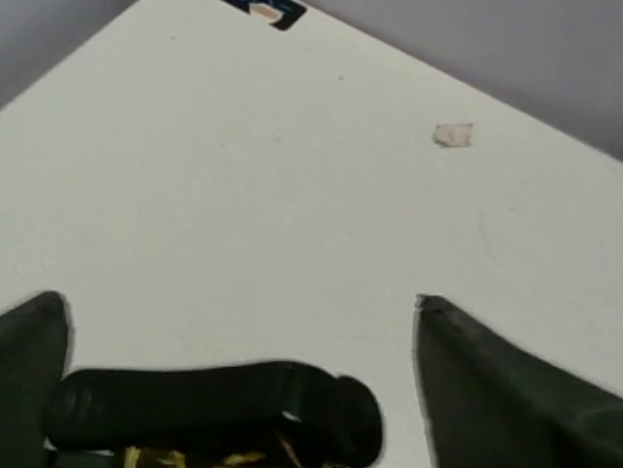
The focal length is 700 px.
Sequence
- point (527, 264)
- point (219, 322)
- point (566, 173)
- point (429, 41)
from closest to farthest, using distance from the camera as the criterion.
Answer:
1. point (219, 322)
2. point (527, 264)
3. point (566, 173)
4. point (429, 41)

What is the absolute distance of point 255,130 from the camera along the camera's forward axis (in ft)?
1.590

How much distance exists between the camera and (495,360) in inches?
4.11

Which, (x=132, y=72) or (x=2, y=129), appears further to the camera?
(x=132, y=72)

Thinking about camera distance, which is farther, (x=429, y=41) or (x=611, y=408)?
(x=429, y=41)

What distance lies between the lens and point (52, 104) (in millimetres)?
484

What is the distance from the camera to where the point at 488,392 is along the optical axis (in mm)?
99

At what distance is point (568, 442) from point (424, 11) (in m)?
0.485

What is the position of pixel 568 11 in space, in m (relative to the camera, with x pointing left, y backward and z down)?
(-0.168, -0.466, -0.146)

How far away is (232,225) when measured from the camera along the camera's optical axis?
44.1 cm

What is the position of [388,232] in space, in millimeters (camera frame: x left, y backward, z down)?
(-49, -449, -1)

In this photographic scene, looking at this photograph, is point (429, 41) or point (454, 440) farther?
point (429, 41)

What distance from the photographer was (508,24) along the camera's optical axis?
494 mm

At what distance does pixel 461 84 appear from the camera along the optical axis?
0.525 meters

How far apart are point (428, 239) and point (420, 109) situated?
110mm

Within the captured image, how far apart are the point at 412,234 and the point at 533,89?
16.1cm

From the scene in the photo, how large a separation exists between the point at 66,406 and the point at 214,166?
1.298 ft

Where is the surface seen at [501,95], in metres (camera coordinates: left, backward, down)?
(-0.142, -0.536, -0.105)

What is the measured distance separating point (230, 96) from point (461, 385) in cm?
41.5

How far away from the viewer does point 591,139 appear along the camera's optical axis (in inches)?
20.76

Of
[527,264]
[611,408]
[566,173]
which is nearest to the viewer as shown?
[611,408]

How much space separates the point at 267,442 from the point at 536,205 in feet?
1.403

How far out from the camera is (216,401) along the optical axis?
0.072 meters
